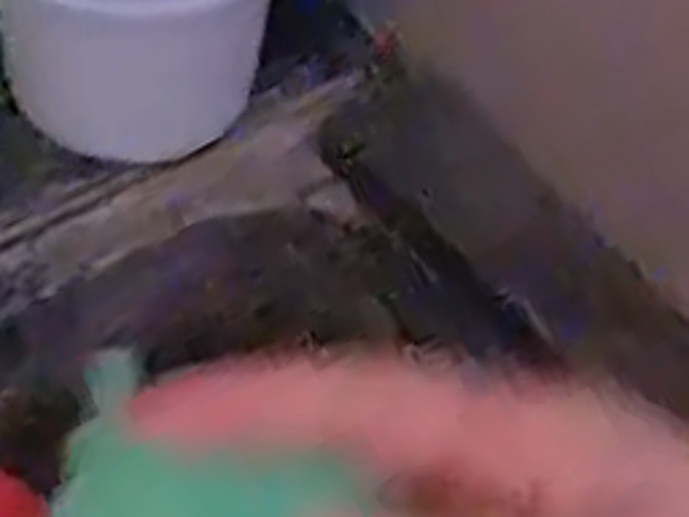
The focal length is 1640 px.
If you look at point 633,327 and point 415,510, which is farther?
point 633,327

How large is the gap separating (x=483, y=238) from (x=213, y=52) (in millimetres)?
142

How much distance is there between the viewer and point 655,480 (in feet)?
0.887

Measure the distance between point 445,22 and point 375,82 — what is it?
42mm

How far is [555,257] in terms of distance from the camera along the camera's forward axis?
0.703 metres

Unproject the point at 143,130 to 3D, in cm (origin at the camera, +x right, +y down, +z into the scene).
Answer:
(-8.9, -5.7, 72.4)

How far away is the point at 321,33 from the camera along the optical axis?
0.708 m

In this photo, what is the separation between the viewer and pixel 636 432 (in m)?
0.275

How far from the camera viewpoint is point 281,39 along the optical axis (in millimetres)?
713

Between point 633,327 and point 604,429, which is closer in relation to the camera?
point 604,429

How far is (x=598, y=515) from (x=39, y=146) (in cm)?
49.5

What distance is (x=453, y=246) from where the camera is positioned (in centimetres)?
72.1

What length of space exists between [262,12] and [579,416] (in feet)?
1.490

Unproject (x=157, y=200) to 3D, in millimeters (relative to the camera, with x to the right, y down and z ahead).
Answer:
(-85, -26, 736)

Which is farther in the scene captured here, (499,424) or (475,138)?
(475,138)

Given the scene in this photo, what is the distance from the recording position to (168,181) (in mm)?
735

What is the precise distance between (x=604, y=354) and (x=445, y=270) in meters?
0.078

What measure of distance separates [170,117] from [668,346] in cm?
23.5

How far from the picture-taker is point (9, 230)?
726mm

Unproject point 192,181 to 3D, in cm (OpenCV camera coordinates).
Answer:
(-6.9, -3.5, 73.7)

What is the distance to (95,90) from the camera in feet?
2.333
